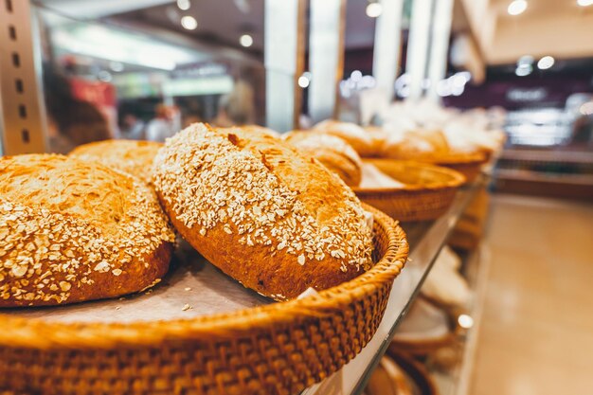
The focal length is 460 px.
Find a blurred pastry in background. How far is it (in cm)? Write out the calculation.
Location: (330, 153)
Endpoints: (291, 132), (361, 173)
Apparent size = sqrt((361 - 291)^2 + (173 - 132)^2) = 81 px
Actual size: about 12.3 cm
Distance from the camera = focal length * actual size / apparent size = 460 * 12.3 / 81 = 69.9 cm
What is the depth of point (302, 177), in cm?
50.5
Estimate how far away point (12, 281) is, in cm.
41.8
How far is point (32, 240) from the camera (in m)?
0.43
